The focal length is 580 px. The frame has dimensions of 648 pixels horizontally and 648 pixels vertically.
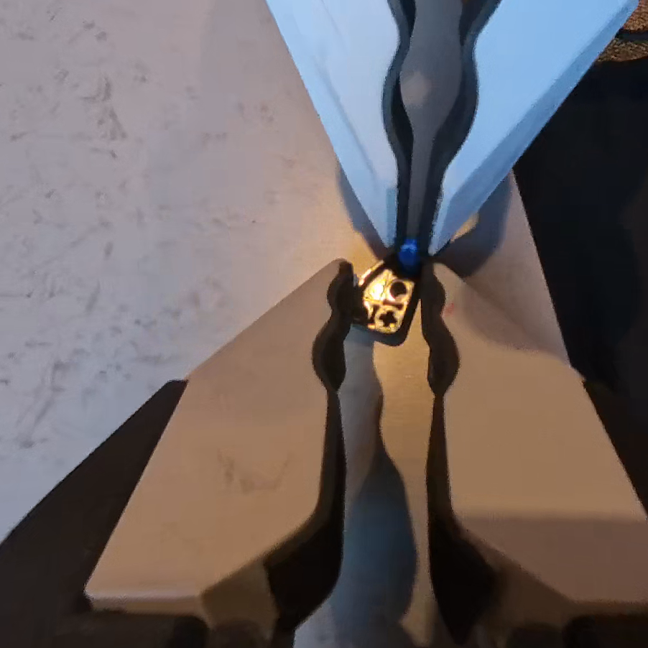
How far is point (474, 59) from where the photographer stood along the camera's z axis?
95mm

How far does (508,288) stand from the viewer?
14.7 centimetres

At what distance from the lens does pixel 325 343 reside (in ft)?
0.34

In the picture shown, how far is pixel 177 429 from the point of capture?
88 mm

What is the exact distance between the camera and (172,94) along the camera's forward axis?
179mm

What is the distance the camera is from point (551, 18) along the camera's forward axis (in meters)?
0.09

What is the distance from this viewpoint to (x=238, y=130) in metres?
0.17

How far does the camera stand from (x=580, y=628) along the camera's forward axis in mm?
59

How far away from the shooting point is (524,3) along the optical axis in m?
0.09
